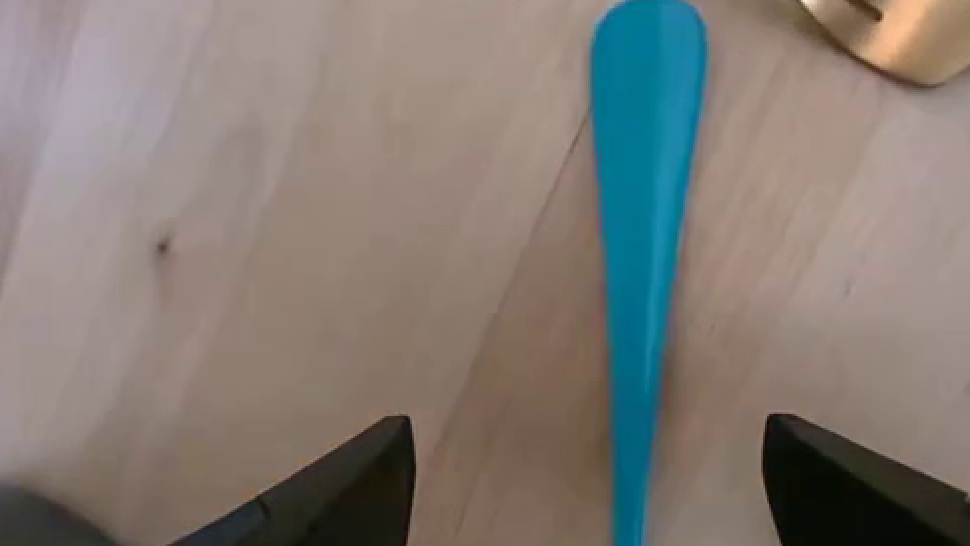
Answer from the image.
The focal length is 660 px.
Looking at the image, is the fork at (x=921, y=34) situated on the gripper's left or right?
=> right
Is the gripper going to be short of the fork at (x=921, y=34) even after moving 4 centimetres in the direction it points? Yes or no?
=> no
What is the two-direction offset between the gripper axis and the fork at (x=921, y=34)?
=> right by 5.5 centimetres, up by 6.7 centimetres
